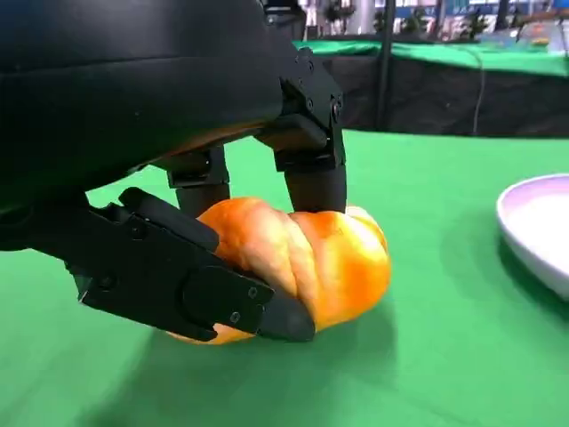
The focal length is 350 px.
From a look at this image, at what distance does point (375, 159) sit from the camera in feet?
1.322

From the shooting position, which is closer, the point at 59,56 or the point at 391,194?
the point at 59,56

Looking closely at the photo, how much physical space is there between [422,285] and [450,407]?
0.074m

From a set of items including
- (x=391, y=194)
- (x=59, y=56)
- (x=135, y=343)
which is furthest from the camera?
(x=391, y=194)

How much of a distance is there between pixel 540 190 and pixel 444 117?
70.9cm

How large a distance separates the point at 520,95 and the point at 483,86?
8.9 centimetres

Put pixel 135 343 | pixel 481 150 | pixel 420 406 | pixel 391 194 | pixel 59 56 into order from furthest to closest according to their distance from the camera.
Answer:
pixel 481 150
pixel 391 194
pixel 135 343
pixel 420 406
pixel 59 56

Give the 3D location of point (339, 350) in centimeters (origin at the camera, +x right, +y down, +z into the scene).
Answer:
(2.2, 6.0, 15.4)

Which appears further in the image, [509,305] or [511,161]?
[511,161]

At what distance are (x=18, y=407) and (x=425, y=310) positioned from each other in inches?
7.04

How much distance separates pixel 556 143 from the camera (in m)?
0.445

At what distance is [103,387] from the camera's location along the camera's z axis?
141mm

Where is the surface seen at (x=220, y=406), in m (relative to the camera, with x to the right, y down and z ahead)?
(-0.026, 0.073, 0.131)

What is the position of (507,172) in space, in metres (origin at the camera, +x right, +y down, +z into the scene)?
(0.222, -0.044, 0.354)

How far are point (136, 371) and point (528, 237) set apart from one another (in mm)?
240

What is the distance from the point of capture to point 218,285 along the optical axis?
0.094 meters

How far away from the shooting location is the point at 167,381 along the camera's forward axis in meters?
0.142

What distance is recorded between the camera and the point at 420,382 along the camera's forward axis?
0.451 feet

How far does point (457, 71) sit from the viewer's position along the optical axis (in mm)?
841

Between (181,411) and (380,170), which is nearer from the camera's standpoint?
(181,411)

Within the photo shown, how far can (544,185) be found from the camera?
261 mm

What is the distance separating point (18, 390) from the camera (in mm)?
140

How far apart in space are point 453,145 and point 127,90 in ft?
1.517
